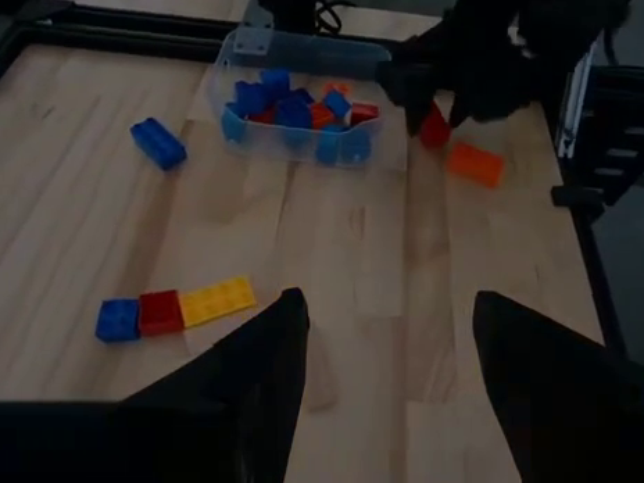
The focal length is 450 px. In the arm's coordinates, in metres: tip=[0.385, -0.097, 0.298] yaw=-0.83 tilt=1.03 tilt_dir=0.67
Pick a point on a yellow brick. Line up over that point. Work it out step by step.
Yellow brick: at (208, 303)
Going straight down, the gripper lands: below the image
Offset right in the image: about -0.114 m
Offset up in the image: about 0.151 m
Image right, in the arm's axes = (cos(yaw), sin(yaw)) = (cos(-0.83), sin(-0.83)) = (0.675, -0.738)
Image up, in the arm's axes = (-sin(yaw), cos(yaw)) = (0.738, 0.675)
Move = offset right * image right + offset up * image up = -0.114 * (0.675, -0.738) + 0.151 * (0.738, 0.675) = (0.034, 0.186) m
Goal = tip + move = (0.385, -0.097) + (0.034, 0.186) = (0.419, 0.089) m
Length of the move = sqrt(0.034^2 + 0.186^2) = 0.189 m
Lined up before moving (within 0.02 m)? 0.189 >= 0.02, so no
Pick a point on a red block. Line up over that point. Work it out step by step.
Red block: at (160, 303)
Going straight down, the gripper lands: below the image
Offset right in the image: about -0.155 m
Offset up in the image: about 0.147 m
Image right, in the arm's axes = (cos(yaw), sin(yaw)) = (cos(-0.83), sin(-0.83)) = (0.675, -0.738)
Image up, in the arm's axes = (-sin(yaw), cos(yaw)) = (0.738, 0.675)
Move = offset right * image right + offset up * image up = -0.155 * (0.675, -0.738) + 0.147 * (0.738, 0.675) = (0.004, 0.214) m
Goal = tip + move = (0.385, -0.097) + (0.004, 0.214) = (0.389, 0.117) m
Length of the move = sqrt(0.004^2 + 0.214^2) = 0.214 m
Lined up before moving (within 0.02 m)? 0.214 >= 0.02, so no
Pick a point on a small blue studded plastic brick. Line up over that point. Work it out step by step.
Small blue studded plastic brick: at (120, 310)
Going straight down, the gripper lands: below the image
Offset right in the image: about -0.188 m
Offset up in the image: about 0.140 m
Image right, in the arm's axes = (cos(yaw), sin(yaw)) = (cos(-0.83), sin(-0.83)) = (0.675, -0.738)
Image up, in the arm's axes = (-sin(yaw), cos(yaw)) = (0.738, 0.675)
Move = offset right * image right + offset up * image up = -0.188 * (0.675, -0.738) + 0.140 * (0.738, 0.675) = (-0.024, 0.233) m
Goal = tip + move = (0.385, -0.097) + (-0.024, 0.233) = (0.361, 0.136) m
Length of the move = sqrt((-0.024)^2 + 0.233^2) = 0.234 m
Lined up before moving (within 0.02 m)? 0.234 >= 0.02, so no
